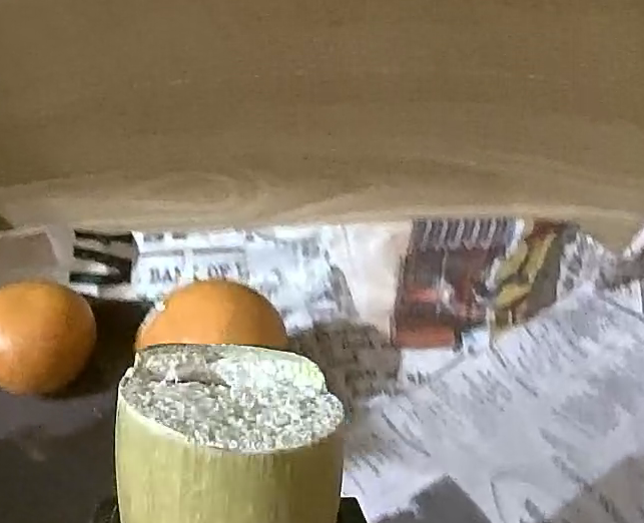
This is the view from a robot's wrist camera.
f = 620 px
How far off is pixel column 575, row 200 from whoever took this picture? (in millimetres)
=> 337
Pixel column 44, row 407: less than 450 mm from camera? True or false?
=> True
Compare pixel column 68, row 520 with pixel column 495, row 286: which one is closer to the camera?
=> pixel column 68, row 520
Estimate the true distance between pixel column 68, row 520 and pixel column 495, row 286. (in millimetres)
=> 260
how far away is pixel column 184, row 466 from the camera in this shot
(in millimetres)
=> 85
